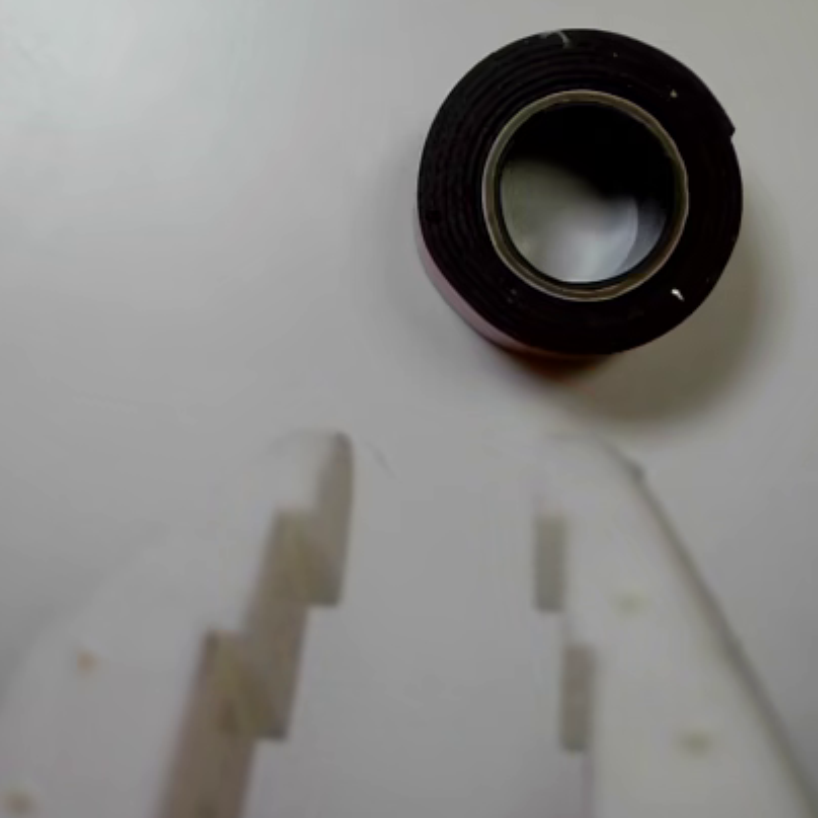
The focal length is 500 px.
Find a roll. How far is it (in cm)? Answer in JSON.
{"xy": [456, 209], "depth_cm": 15.2}
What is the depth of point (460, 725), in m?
0.169
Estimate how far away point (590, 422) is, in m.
0.176
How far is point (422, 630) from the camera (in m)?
0.170
